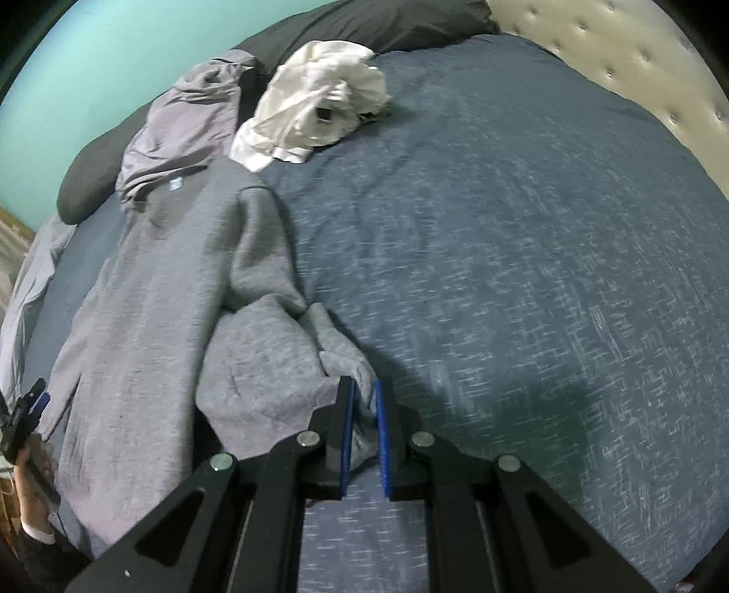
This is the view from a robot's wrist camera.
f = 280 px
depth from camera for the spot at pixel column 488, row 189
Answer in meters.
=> 0.251 m
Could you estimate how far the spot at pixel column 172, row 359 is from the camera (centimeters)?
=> 22.0 cm
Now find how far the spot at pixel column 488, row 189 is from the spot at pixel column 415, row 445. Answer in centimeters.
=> 26.7 cm
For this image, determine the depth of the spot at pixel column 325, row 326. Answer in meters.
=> 0.217 m
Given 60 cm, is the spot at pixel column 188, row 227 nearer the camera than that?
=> Yep
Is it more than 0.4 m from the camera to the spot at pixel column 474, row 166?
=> Nope
